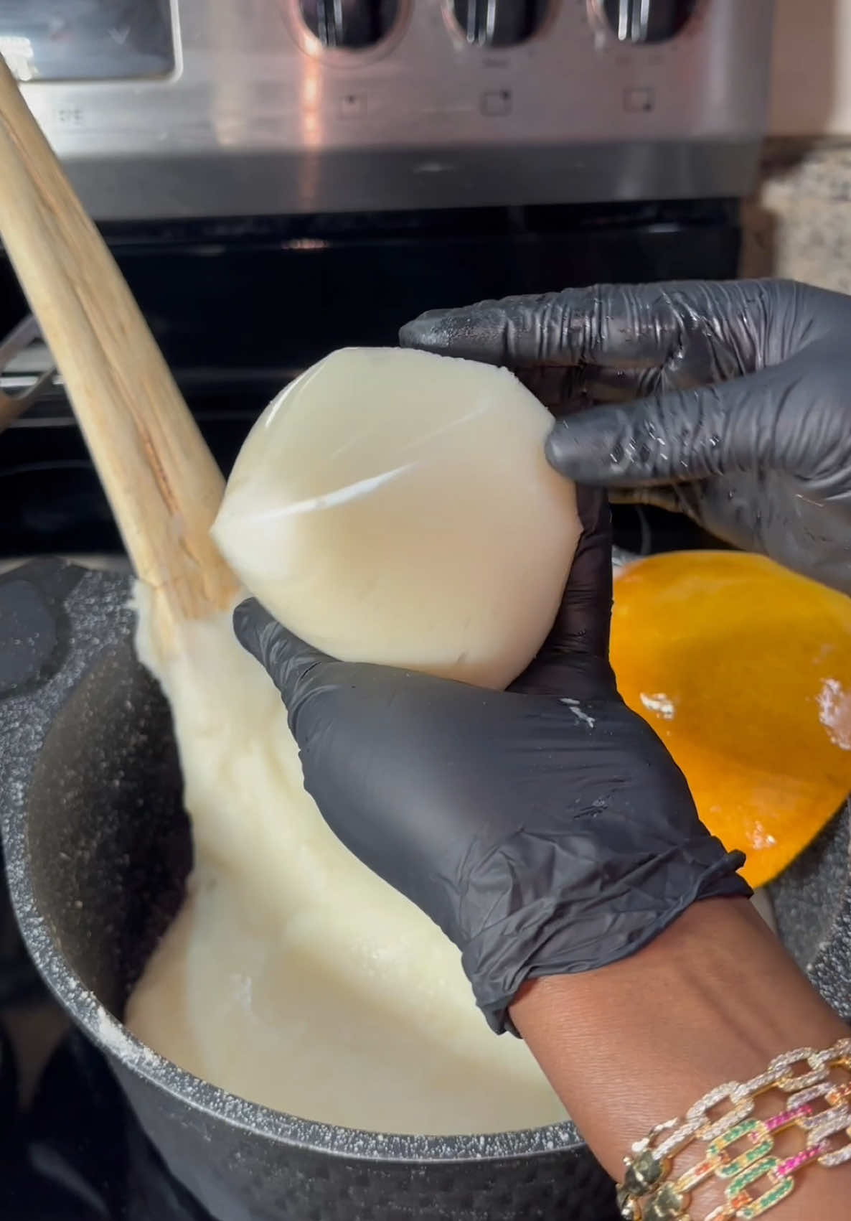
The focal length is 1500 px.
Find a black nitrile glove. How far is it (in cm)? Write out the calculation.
Pixel: (504, 796)
Opposite edges: (233, 620), (687, 906)
Size in pixels = sqrt((687 - 233)**2 + (906 - 620)**2) = 537 px
Real size ~ 16.4 cm
Depth = focal length * real size / size in pixels = 1500 * 16.4 / 537 = 45.8 cm
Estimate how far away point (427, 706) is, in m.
0.469
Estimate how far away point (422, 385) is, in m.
0.481
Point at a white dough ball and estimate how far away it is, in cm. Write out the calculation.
Pixel: (405, 513)
Opposite edges: (250, 433), (558, 597)
Size in pixels = sqrt((558 - 250)**2 + (597 - 433)**2) = 349 px
Real size ~ 11.1 cm
Depth = focal length * real size / size in pixels = 1500 * 11.1 / 349 = 47.7 cm
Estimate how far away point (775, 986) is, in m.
0.424
